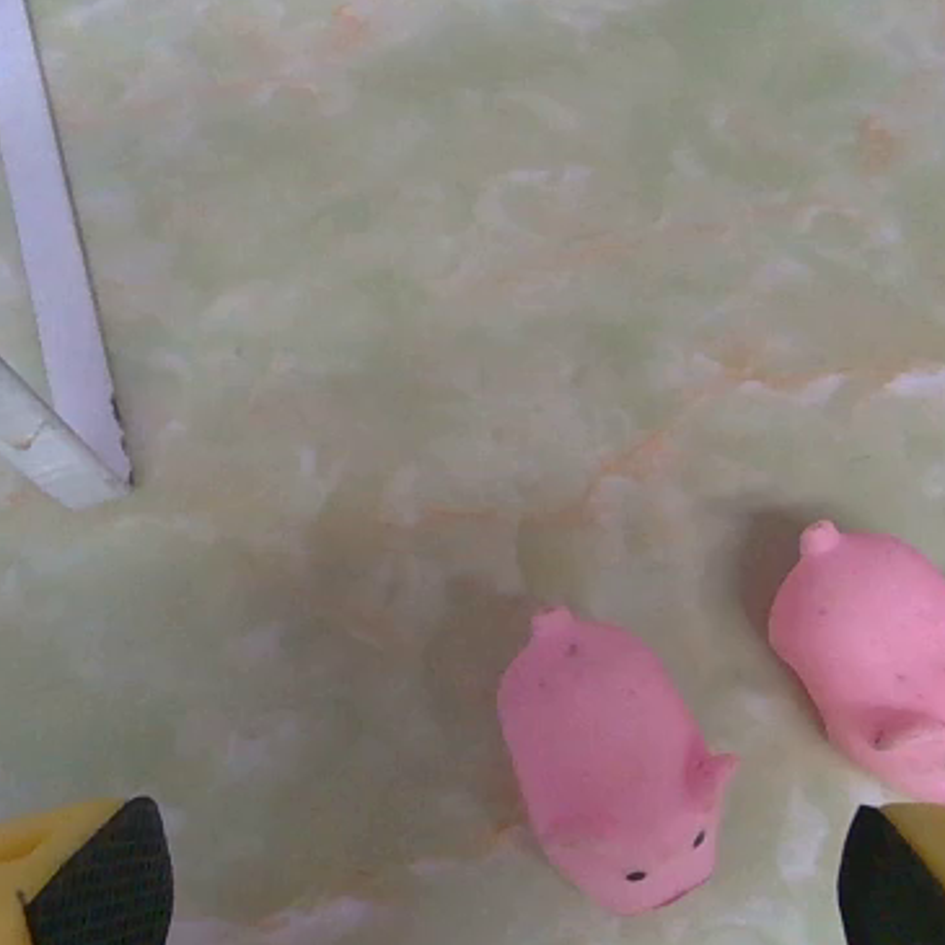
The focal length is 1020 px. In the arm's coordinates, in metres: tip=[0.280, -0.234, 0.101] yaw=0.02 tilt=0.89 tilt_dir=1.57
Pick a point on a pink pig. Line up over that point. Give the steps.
Pink pig: pixel (620, 775)
Going straight down, the gripper lands at: (497, 828)
Gap right in the picture ≈ 0.018 m
Gap up in the picture ≈ 0.007 m
Picture right, in the arm's axes = (cos(yaw), sin(yaw)) = (cos(0.02), sin(0.02)) = (1.000, 0.020)
Picture up, in the arm's axes = (-sin(yaw), cos(yaw)) = (-0.020, 1.000)
Move = gap right × picture right + gap up × picture up = 0.018 × (1.000, 0.020) + 0.007 × (-0.020, 1.000) = (0.018, 0.007) m
New position = tip + move = (0.280, -0.234) + (0.018, 0.007) = (0.298, -0.227) m
Length of the move = √(0.018² + 0.007²) = 0.019 m
Lined up before the move (within 0.02 m)? 0.019 < 0.02, so yes
